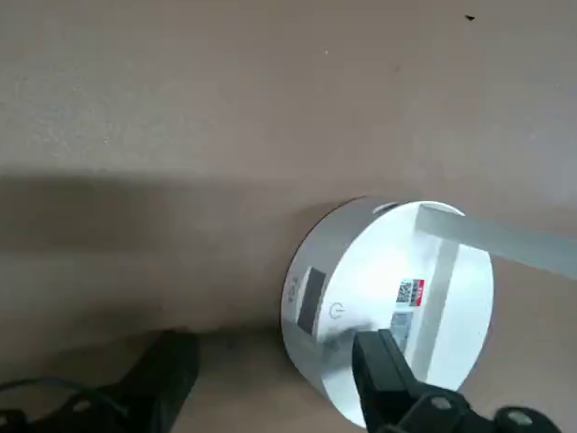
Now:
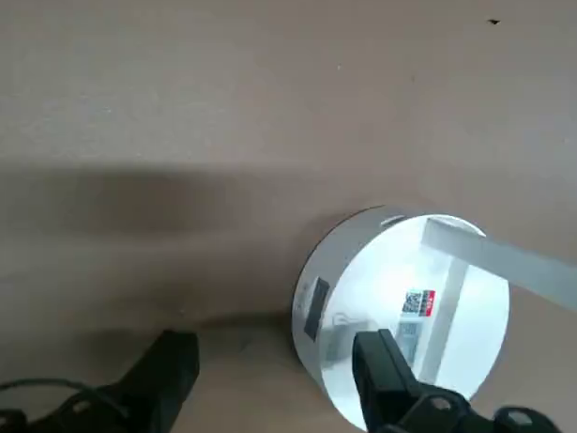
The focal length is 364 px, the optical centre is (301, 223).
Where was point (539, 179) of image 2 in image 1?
[509, 173]
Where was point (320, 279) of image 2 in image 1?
[313, 269]
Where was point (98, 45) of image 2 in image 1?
[68, 8]
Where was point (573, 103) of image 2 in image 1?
[537, 102]
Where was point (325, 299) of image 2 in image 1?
[321, 288]
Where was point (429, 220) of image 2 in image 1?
[421, 206]
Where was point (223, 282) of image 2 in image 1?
[208, 276]
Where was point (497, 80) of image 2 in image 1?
[472, 75]
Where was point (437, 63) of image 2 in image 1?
[419, 55]
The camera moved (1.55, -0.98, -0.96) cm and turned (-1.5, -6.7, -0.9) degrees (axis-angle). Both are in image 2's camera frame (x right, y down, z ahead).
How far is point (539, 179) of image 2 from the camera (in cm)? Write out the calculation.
Same point in image 1: (509, 173)
Lens distortion: small
With the camera's turn undone = (509, 173) rotated by (1.5, 6.7, 0.9) degrees = (572, 163)
Disparity in x = 572 − 539 = 33 px
Pixels from centre = 572 − 301 = 271 px
Depth = (focal length × move right − pixels from centre × move ahead) ÷ disparity = (364 × 1.55 − 271 × (-0.96)) ÷ 33 = (564.2 − (-260.16)) ÷ 33 = 824.36 ÷ 33 = 25.0 cm
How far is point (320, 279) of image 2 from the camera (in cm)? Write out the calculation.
Same point in image 1: (313, 269)
Lens distortion: small
With the camera's turn undone = (313, 269) rotated by (1.5, 6.7, 0.9) degrees = (355, 260)
Disparity in x = 355 − 320 = 35 px
Pixels from centre = 355 − 301 = 54 px
Depth = (focal length × move right − pixels from centre × move ahead) ÷ disparity = (364 × 1.55 − 54 × (-0.96)) ÷ 35 = (564.2 − (-51.84)) ÷ 35 = 616.04 ÷ 35 = 17.6 cm
